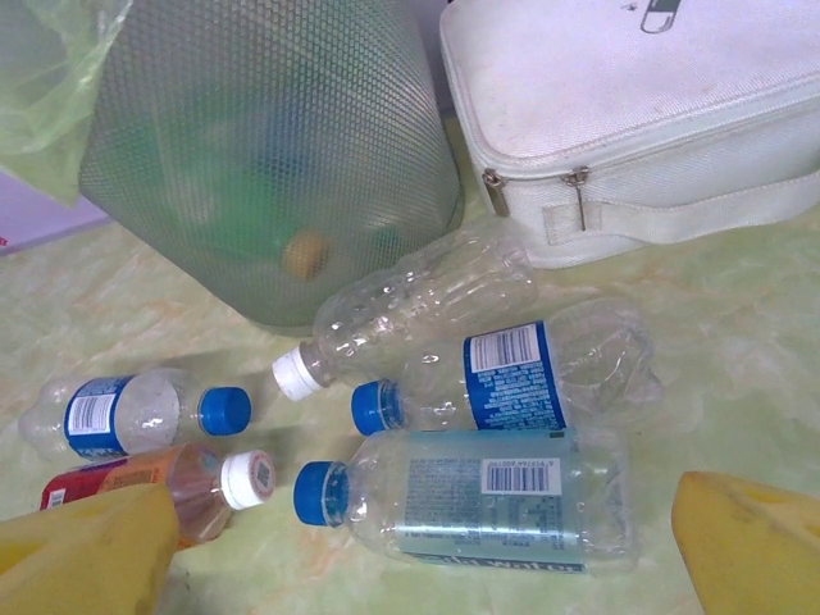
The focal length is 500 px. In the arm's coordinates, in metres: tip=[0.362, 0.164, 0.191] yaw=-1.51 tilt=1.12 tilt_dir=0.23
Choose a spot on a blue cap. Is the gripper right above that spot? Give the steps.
Blue cap: pixel (226, 404)
Where the gripper would land: (555, 608)
Gap right in the image ≈ -0.171 m
Gap up in the image ≈ 0.113 m
Image right, in the arm's axes = (cos(yaw), sin(yaw)) = (cos(-1.51), sin(-1.51)) = (0.061, -0.998)
Image up, in the arm's axes = (-sin(yaw), cos(yaw)) = (0.998, 0.061)
Move = gap right × image right + gap up × image up = -0.171 × (0.061, -0.998) + 0.113 × (0.998, 0.061) = (0.102, 0.178) m
New position = tip + move = (0.362, 0.164) + (0.102, 0.178) = (0.464, 0.342) m
Length of the move = √(0.102² + 0.178²) = 0.205 m
Lined up (within 0.02 m)? 0.205 ≥ 0.02, so no
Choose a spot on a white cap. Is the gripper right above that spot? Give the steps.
White cap: pixel (246, 477)
Where the gripper would land: (555, 608)
Gap right in the image ≈ -0.145 m
Gap up in the image ≈ 0.064 m
Image right, in the arm's axes = (cos(yaw), sin(yaw)) = (cos(-1.51), sin(-1.51)) = (0.061, -0.998)
Image up, in the arm's axes = (-sin(yaw), cos(yaw)) = (0.998, 0.061)
Move = gap right × image right + gap up × image up = -0.145 × (0.061, -0.998) + 0.064 × (0.998, 0.061) = (0.055, 0.149) m
New position = tip + move = (0.362, 0.164) + (0.055, 0.149) = (0.417, 0.313) m
Length of the move = √(0.055² + 0.149²) = 0.159 m
Lined up (within 0.02 m)? 0.159 ≥ 0.02, so no
